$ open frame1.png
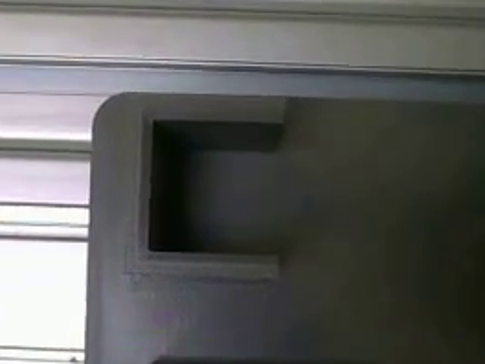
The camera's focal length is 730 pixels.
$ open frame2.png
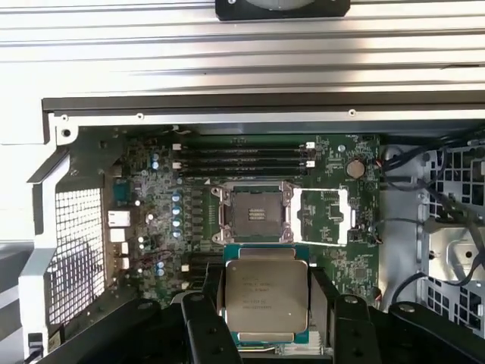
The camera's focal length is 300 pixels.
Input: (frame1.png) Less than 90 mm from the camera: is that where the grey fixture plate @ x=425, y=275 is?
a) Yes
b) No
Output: b
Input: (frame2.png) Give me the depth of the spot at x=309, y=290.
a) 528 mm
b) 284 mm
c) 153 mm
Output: c
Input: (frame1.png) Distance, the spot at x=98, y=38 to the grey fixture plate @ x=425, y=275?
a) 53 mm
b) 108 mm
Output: b
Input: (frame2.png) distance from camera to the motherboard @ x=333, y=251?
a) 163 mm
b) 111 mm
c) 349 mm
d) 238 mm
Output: c
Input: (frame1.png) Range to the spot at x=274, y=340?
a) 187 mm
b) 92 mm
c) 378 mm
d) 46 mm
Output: a
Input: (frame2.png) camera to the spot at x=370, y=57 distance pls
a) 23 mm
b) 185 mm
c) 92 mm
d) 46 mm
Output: b
